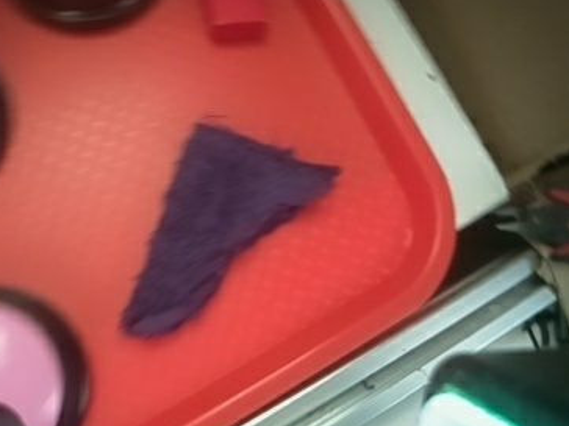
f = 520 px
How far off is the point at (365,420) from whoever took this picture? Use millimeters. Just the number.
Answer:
234
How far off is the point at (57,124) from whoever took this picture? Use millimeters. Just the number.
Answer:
247
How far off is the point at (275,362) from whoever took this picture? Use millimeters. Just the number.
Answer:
233
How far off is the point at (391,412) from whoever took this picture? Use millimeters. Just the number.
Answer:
238
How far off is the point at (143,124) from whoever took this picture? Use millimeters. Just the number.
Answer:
256
